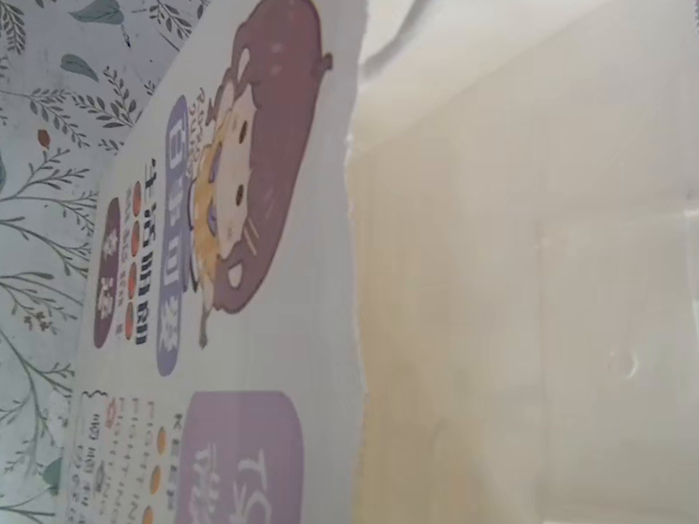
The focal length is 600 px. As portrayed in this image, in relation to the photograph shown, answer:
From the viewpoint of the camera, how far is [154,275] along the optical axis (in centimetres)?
18.8

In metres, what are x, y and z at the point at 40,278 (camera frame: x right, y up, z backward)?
(-0.169, -0.008, -0.317)

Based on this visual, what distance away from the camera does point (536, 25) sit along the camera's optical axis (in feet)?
0.625

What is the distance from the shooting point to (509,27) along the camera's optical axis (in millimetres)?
191

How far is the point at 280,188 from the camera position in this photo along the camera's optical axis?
0.378 feet

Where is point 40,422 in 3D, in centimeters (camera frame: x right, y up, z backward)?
(-16.2, -7.8, -30.6)

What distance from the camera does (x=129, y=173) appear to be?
0.250 m

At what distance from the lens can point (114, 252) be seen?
0.837ft

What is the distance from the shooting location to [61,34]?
345mm

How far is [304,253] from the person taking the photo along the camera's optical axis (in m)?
0.103

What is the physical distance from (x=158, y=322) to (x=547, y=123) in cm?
13.6

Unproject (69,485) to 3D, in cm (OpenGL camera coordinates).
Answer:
(-13.2, -9.7, -27.7)

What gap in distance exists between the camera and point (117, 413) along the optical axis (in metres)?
0.207
